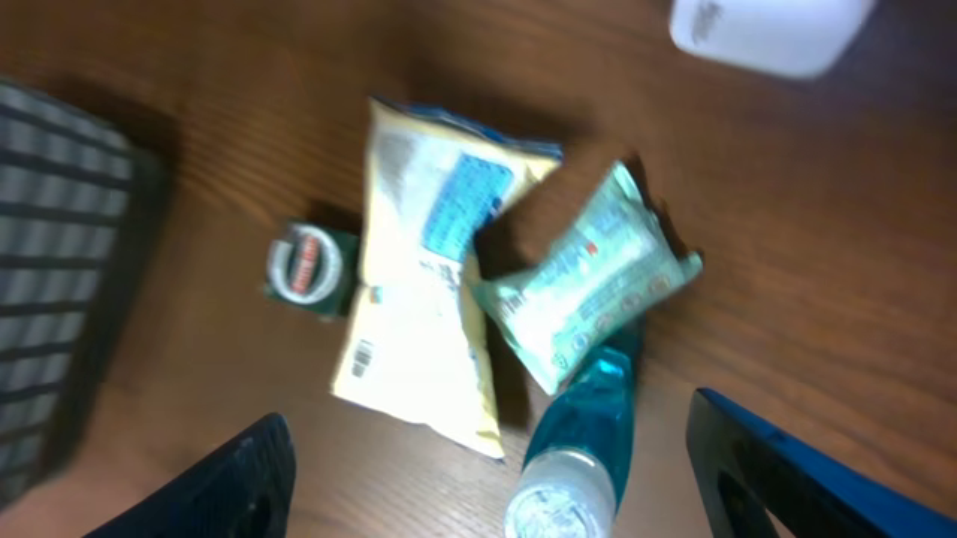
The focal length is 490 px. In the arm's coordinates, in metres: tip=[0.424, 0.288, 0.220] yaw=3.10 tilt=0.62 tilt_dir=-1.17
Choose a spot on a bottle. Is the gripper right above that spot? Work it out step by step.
Bottle: pixel (565, 499)
Spot straight below the gripper: (575, 369)
Offset right in the image ≈ 0.011 m (measured parallel to the ground, though from here the point appears left of the landing spot)
Offset up in the image ≈ -0.028 m
Image right, in the arm's axes = (cos(yaw), sin(yaw)) = (cos(3.10), sin(3.10)) = (-0.999, 0.042)
Image up, in the arm's axes = (-sin(yaw), cos(yaw)) = (-0.042, -0.999)
Move = offset right × image right + offset up × image up = 0.011 × (-0.999, 0.042) + (-0.028) × (-0.042, -0.999) = (-0.010, 0.028) m
Goal = tip + move = (0.424, 0.288) + (-0.010, 0.028) = (0.414, 0.316) m
Length of the move = √((-0.010)² + 0.028²) = 0.030 m
Lined up (within 0.02 m)? 0.030 ≥ 0.02, so no
